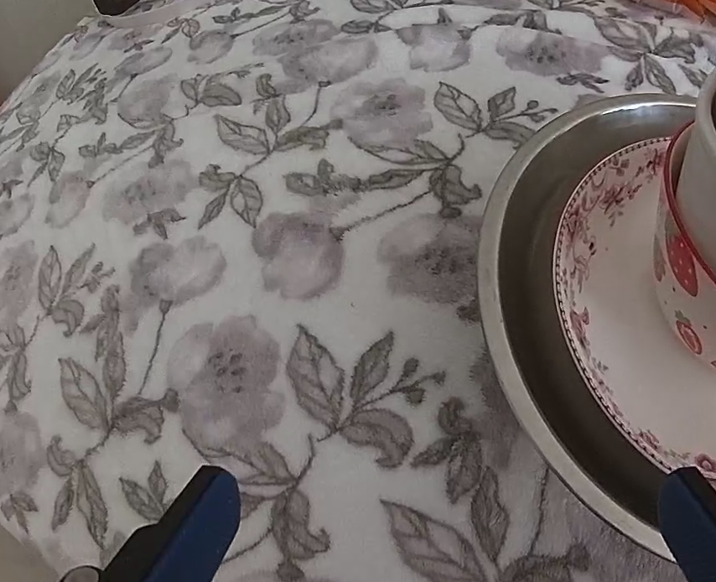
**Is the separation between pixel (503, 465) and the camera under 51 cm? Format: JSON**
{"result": true}

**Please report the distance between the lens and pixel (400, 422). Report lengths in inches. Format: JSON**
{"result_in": 9}

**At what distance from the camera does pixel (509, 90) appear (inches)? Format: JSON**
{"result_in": 13}

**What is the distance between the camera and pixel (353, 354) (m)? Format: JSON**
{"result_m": 0.25}

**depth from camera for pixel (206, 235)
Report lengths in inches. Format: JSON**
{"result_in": 12}

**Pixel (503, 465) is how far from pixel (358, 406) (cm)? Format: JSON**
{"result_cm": 7}

